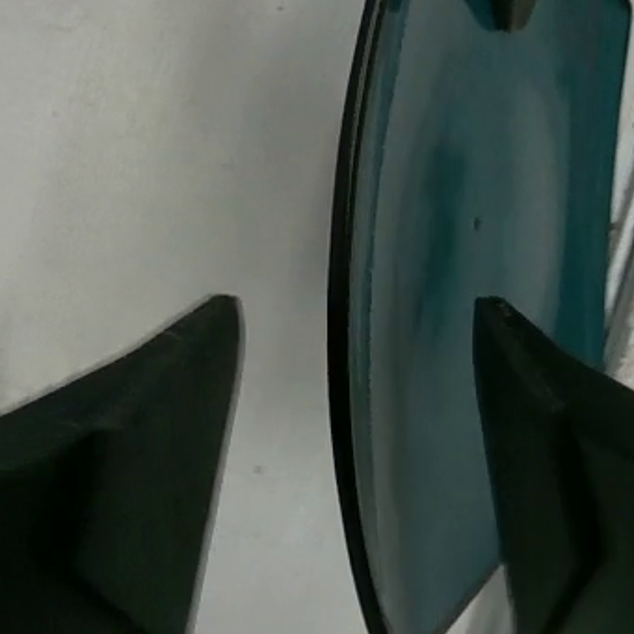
### Does the direction the gripper faces take it within 1.3cm of the plate at pixel (473, 205)? (Y/N)
N

### By how much should the gripper move forward to bring its tips level with the plate at pixel (473, 205), in cm? A rough figure will do. Tell me briefly.
Still 4cm.

